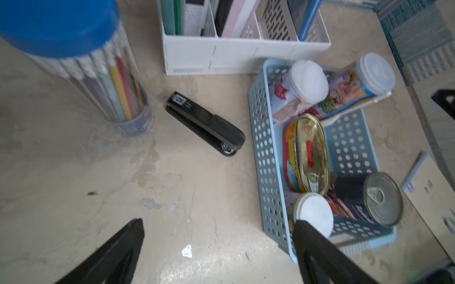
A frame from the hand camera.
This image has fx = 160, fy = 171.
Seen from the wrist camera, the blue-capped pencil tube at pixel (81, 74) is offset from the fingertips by 9.6 centimetres to the left.
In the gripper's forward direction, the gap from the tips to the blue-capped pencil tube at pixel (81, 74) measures 5.4 centimetres.
